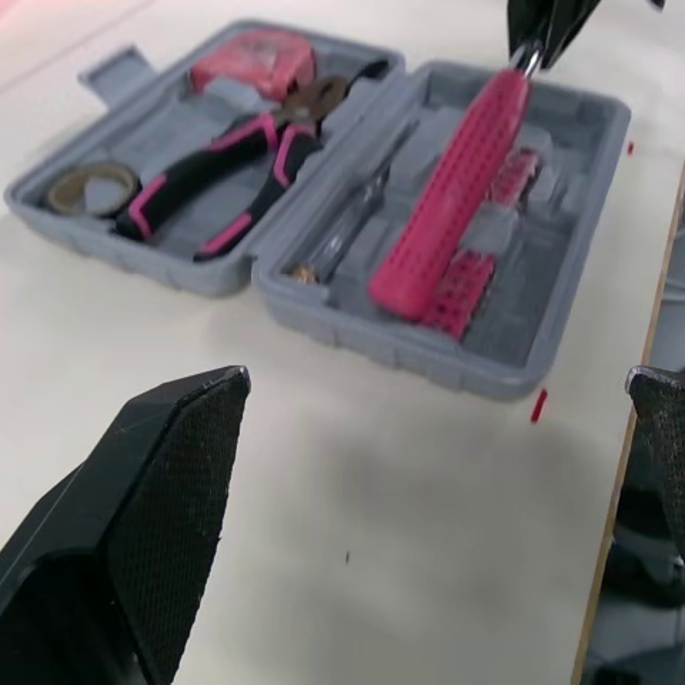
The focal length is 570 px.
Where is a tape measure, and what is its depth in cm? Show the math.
Pixel: (251, 57)
Edge pixels: (203, 56), (314, 70)
Size in pixels = sqrt((314 - 203)^2 + (70 - 56)^2) = 112 px
True size: about 6.4 cm
Depth = focal length * true size / size in pixels = 570 * 6.4 / 112 = 32.6 cm
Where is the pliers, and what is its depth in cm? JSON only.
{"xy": [217, 164], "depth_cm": 27.0}
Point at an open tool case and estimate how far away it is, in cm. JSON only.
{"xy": [360, 334], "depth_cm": 20.4}
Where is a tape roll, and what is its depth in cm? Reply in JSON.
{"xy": [90, 189], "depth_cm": 26.5}
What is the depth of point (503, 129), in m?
0.213
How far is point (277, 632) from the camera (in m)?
0.156
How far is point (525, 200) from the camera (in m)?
0.259
